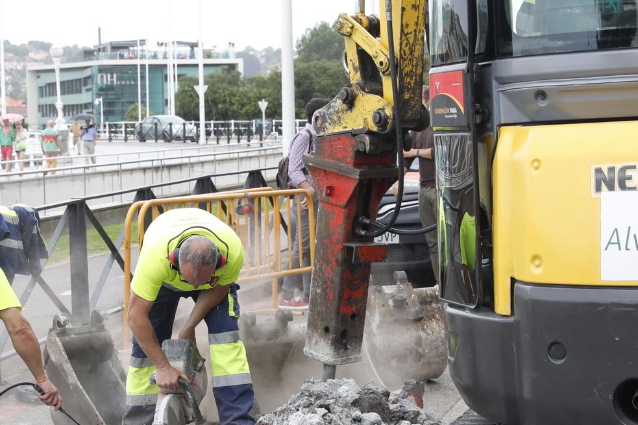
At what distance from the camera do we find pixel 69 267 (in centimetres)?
1014

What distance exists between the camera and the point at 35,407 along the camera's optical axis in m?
8.95

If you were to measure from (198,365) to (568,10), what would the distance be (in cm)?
381

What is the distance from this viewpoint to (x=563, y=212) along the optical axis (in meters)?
4.04

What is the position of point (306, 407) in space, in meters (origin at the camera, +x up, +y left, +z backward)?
(-1.05, 0.07, -6.52)

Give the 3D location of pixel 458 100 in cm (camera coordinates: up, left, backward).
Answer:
(39, -48, -434)

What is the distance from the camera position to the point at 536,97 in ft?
13.8

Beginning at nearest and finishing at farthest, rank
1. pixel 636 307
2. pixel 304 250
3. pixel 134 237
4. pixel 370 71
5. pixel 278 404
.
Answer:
pixel 636 307 → pixel 370 71 → pixel 278 404 → pixel 134 237 → pixel 304 250

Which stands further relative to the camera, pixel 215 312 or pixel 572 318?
pixel 215 312

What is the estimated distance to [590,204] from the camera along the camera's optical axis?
13.1 feet

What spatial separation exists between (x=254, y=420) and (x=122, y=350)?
227 centimetres

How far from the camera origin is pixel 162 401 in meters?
6.78

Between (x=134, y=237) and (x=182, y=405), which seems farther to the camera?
(x=134, y=237)

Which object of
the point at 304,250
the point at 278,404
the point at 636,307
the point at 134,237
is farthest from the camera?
the point at 304,250

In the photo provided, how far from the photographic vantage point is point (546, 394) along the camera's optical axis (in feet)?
13.5

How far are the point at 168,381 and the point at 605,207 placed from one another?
346 centimetres

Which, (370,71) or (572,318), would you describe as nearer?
(572,318)

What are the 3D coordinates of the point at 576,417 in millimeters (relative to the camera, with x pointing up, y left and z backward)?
(-678, -850, -4057)

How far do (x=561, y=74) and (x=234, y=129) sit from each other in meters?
69.0

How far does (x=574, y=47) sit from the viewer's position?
4.18 metres

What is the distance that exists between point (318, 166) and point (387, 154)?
1.39 feet

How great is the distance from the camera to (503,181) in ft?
13.8

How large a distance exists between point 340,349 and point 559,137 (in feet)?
10.6
